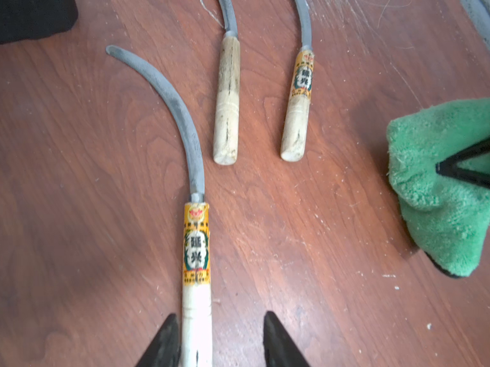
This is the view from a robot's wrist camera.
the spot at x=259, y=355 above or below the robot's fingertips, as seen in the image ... Below.
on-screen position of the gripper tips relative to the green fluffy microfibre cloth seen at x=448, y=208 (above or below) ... Below.
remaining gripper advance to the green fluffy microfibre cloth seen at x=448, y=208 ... 5 inches.
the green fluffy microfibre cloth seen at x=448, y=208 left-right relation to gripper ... Right.
